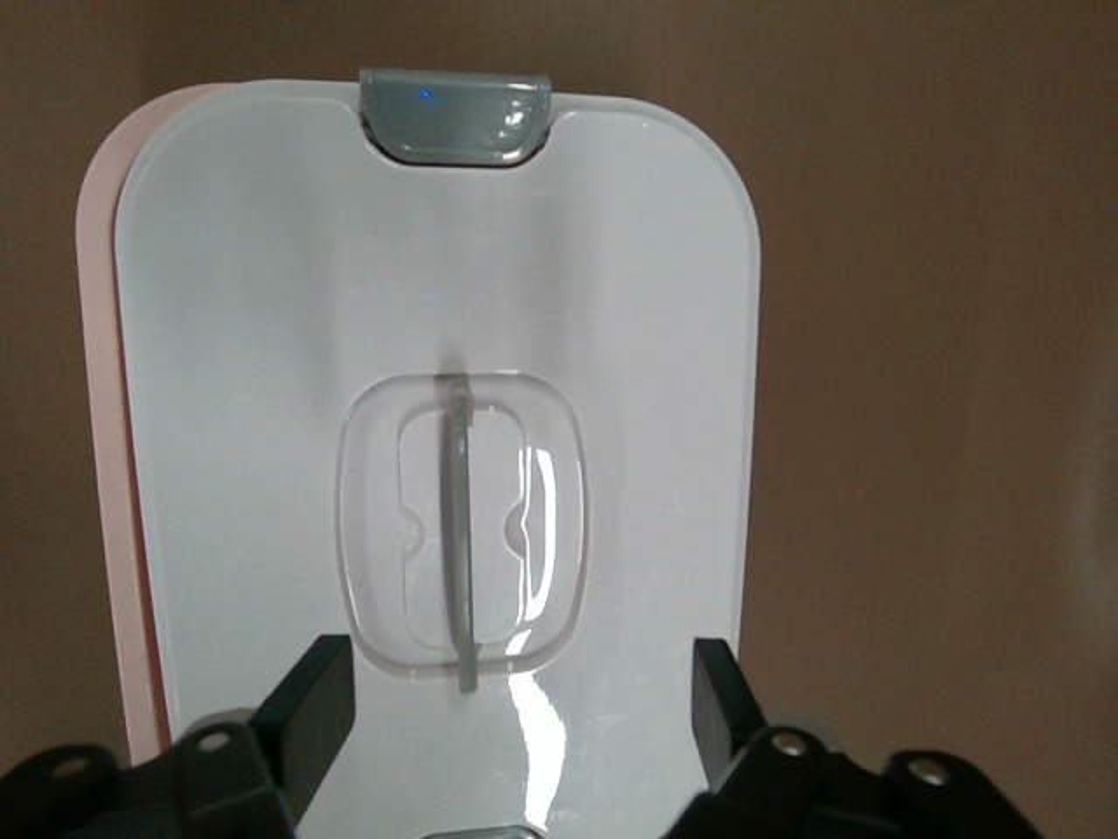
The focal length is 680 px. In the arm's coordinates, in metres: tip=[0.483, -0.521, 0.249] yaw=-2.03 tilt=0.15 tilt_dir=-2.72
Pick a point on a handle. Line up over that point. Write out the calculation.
Handle: pixel (463, 533)
Where the gripper would land: (508, 542)
Error right in the picture ≈ -0.017 m
Error up in the picture ≈ 0.004 m
Picture right, in the arm's axes = (cos(yaw), sin(yaw)) = (cos(-2.03), sin(-2.03)) = (-0.443, -0.896)
Picture up, in the arm's axes = (-sin(yaw), cos(yaw)) = (0.896, -0.443)
Move = error right · picture right + error up · picture up = -0.017 · (-0.443, -0.896) + 0.004 · (0.896, -0.443) = (0.011, 0.013) m
New position = tip + move = (0.483, -0.521) + (0.011, 0.013) = (0.494, -0.508) m
Distance to move = √(0.011² + 0.013²) = 0.017 m
Lined up before the move (within 0.02 m)? 0.017 < 0.02, so yes
